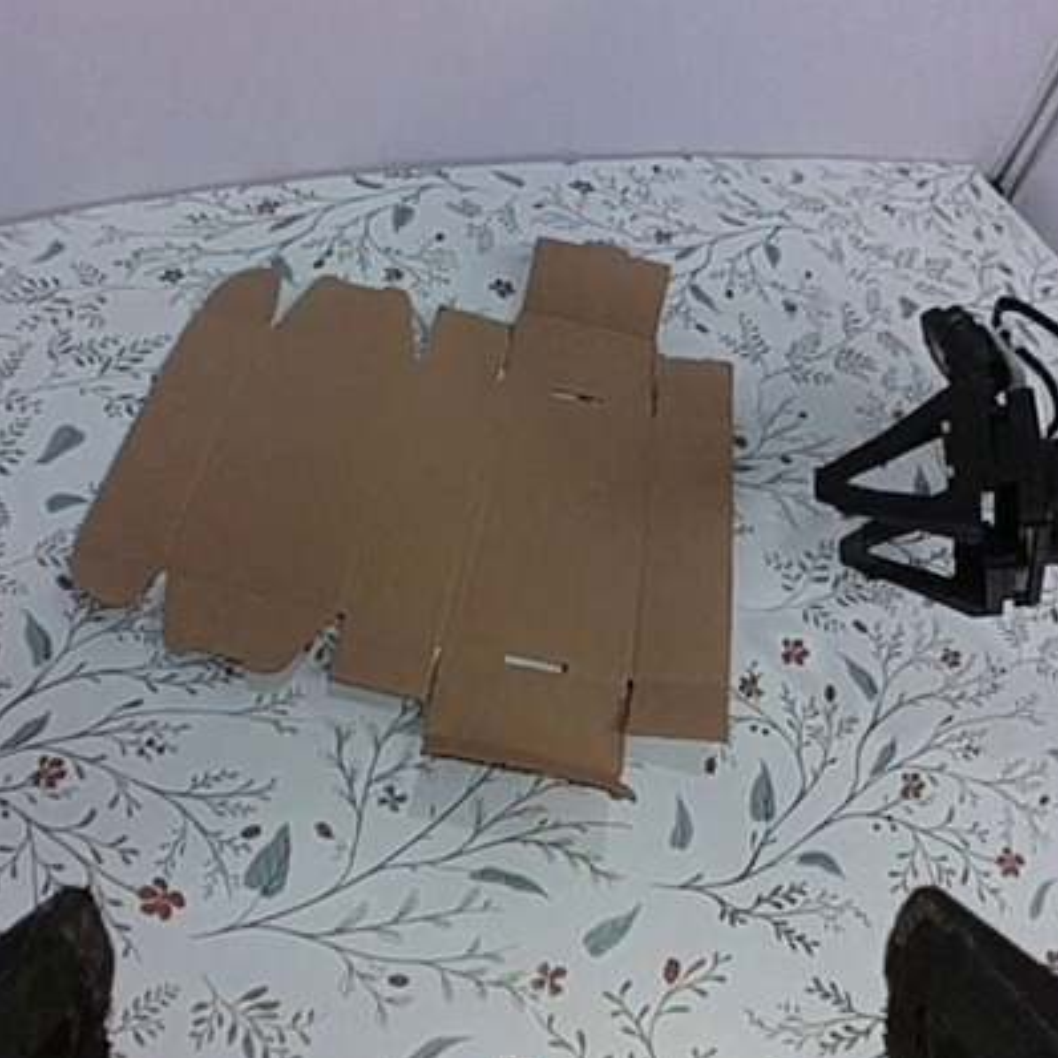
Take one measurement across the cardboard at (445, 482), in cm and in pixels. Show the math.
True size ~ 32.7 cm
Edge pixels: (141, 413), (729, 547)
Size in the image = sqrt((729 - 141)**2 + (547 - 413)**2) = 603 px
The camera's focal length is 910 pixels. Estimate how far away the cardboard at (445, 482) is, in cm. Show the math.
Depth = focal length * true size / size in the image = 910 * 32.7 / 603 = 49.3 cm
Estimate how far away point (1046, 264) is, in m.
0.759
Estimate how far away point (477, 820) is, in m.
0.378
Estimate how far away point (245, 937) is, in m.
0.330
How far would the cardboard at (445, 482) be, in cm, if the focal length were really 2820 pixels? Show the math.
Depth = focal length * true size / size in the image = 2820 * 32.7 / 603 = 152.9 cm
